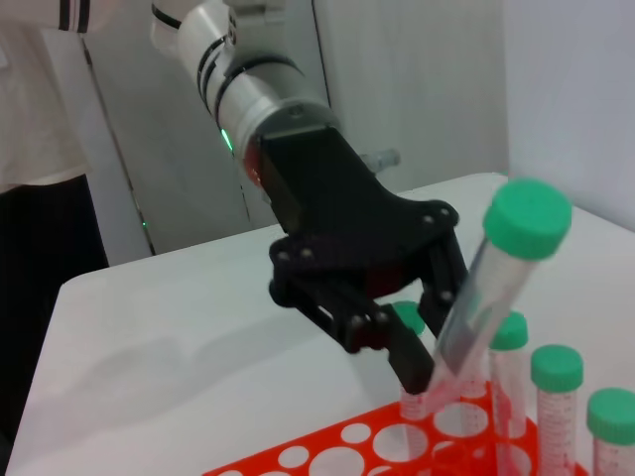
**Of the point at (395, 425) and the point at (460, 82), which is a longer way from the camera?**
The point at (460, 82) is the farther one.

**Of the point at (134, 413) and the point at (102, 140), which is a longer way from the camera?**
The point at (102, 140) is the farther one.

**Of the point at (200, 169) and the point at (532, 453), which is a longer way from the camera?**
The point at (200, 169) is the farther one.

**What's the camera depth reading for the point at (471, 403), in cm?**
Around 34.7 cm.

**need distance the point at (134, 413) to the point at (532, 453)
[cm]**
Straight line: 31.5 cm.

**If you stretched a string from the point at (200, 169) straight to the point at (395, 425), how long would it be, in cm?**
~191.8 cm

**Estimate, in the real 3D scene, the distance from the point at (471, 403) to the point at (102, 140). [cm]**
Just about 201.8 cm.

